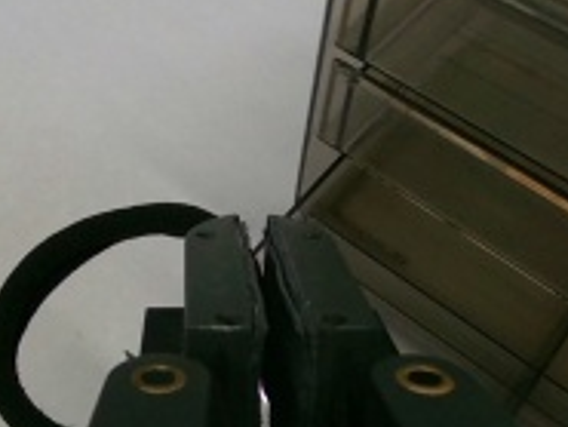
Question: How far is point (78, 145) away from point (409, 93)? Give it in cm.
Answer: 12.2

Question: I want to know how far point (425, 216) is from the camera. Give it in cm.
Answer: 20.0

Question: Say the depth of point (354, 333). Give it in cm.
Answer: 7.4

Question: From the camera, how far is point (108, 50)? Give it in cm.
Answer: 25.1

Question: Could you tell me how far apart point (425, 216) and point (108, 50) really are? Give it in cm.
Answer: 13.4

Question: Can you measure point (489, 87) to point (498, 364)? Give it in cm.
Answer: 8.6

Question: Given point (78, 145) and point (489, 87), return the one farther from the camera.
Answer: point (78, 145)

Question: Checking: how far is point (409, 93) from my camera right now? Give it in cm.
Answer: 15.5

